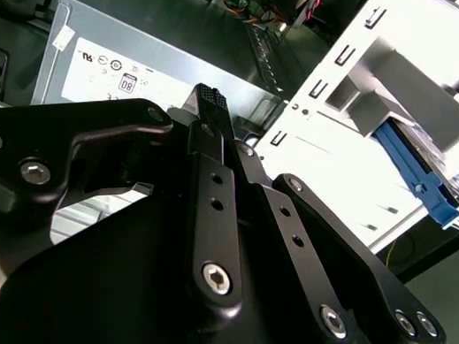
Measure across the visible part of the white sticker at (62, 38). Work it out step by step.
Real size ≈ 1.4 cm
Opposite edges: (57, 48), (69, 28)
Size in pixels = √((69 − 57)² + (48 − 28)²) = 23 px
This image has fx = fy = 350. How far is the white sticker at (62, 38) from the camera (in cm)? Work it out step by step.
Depth = focal length × real size ÷ size in pixels = 350 × 1.4 ÷ 23 = 21.3 cm
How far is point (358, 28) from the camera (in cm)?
17.1
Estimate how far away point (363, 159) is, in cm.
43.0
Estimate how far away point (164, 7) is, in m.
0.248
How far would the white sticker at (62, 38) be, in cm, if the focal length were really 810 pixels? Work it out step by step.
Depth = focal length × real size ÷ size in pixels = 810 × 1.4 ÷ 23 = 49.3 cm
